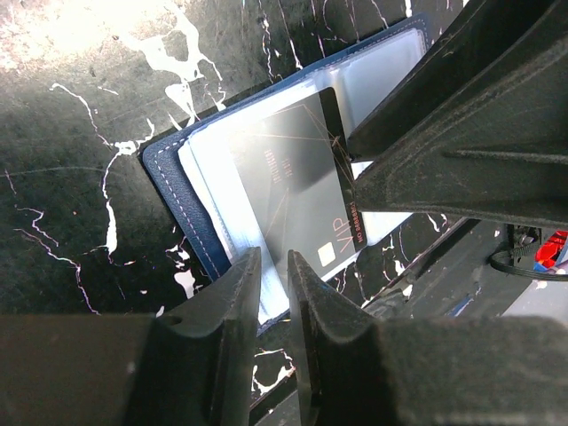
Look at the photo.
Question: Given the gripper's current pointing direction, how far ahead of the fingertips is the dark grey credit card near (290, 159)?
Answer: 3.0 centimetres

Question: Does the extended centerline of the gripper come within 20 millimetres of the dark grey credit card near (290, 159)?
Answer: no

